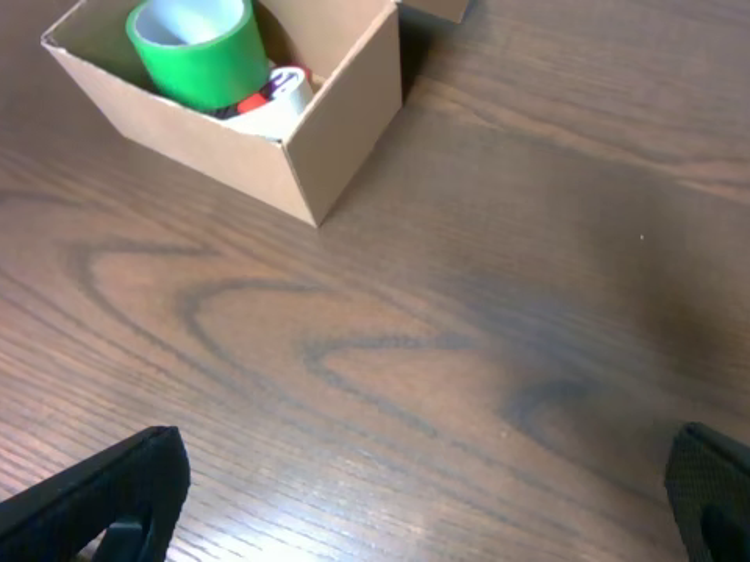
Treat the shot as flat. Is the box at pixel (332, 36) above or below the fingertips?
Above.

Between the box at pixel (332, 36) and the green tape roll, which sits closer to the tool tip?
The green tape roll.

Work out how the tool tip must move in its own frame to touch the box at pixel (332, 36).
7.7 cm to the left / 8.0 cm up / 38.0 cm forward.

